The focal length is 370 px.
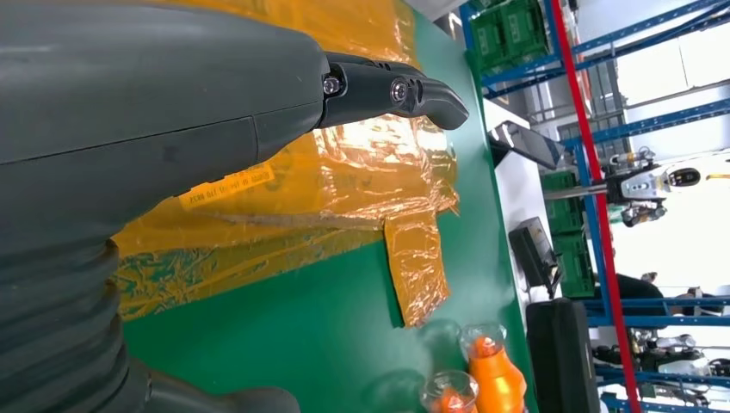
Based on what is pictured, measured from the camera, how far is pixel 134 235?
20.5 cm

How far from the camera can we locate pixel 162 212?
217 millimetres

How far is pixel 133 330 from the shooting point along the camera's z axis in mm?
199
